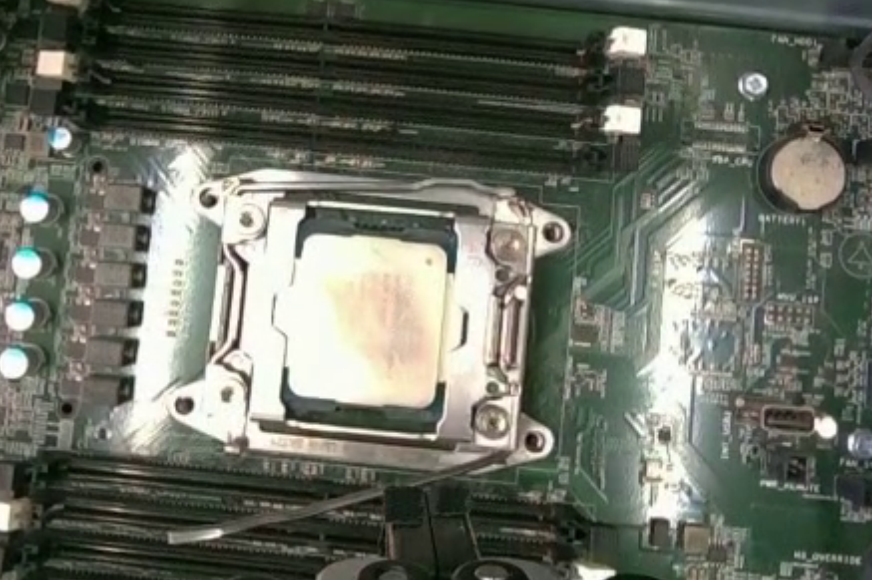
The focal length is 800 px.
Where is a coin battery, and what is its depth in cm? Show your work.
Pixel: (805, 170)
Opposite edges: (761, 172), (847, 172)
Size in the image = 847 - 761 = 86 px
Physical size: about 2.3 cm
Depth = focal length * physical size / size in the image = 800 * 2.3 / 86 = 21.4 cm
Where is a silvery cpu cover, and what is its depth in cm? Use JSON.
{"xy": [495, 311], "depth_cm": 20.7}
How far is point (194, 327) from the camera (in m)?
0.213
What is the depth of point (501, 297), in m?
0.208
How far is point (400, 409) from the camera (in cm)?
20.7
